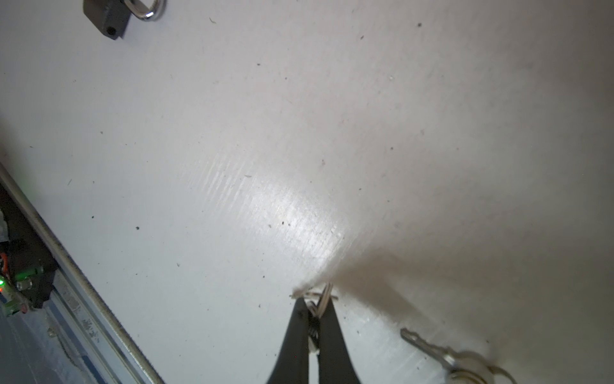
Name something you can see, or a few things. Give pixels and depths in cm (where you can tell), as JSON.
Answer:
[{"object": "bench", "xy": [232, 133], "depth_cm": 13.3}, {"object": "key ring", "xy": [325, 295]}]

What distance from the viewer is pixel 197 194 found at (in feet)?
0.488

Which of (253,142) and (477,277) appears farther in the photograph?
(253,142)

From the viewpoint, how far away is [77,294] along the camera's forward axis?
217 mm

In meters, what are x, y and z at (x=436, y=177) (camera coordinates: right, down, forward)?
(0.054, -0.004, 0.096)

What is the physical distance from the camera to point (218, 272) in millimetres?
148

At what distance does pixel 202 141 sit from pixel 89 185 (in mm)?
143

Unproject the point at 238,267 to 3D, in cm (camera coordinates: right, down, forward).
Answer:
(-5.1, 5.0, 14.2)

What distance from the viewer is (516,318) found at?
0.090 meters

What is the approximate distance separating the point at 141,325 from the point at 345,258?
197 millimetres

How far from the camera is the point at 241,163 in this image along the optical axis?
5.23 inches

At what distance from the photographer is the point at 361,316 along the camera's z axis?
0.115 m

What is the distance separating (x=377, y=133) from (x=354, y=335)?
10.1 cm

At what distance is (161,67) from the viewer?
150mm

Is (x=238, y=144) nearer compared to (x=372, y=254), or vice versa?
(x=372, y=254)

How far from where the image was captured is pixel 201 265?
15.3 cm

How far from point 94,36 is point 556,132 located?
0.299 meters

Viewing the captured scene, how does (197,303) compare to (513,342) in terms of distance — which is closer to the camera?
(513,342)
